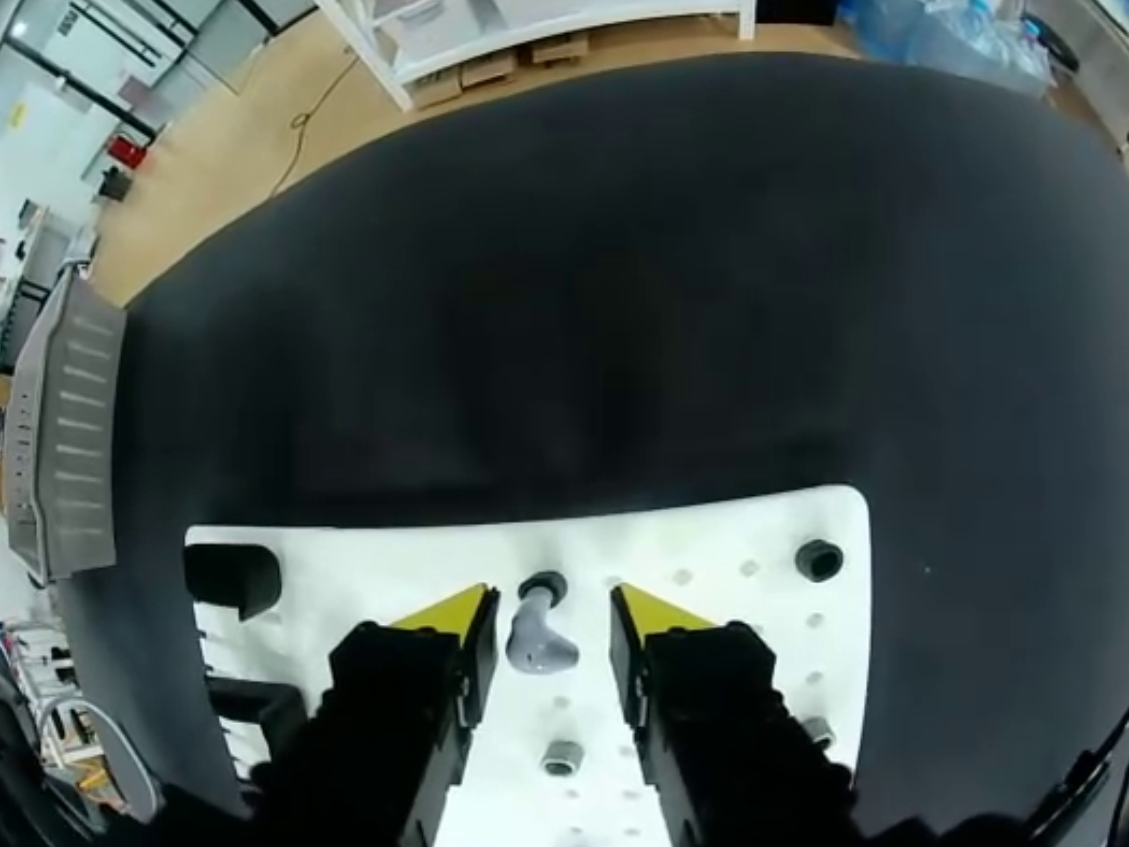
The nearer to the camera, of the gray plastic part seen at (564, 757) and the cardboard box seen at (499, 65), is the gray plastic part.
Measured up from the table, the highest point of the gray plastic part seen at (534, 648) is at 0.043 m.
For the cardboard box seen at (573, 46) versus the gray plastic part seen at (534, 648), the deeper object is the cardboard box.
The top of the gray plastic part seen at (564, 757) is 0.018 m above the table.
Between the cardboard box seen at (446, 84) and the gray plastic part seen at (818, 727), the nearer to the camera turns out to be the gray plastic part.
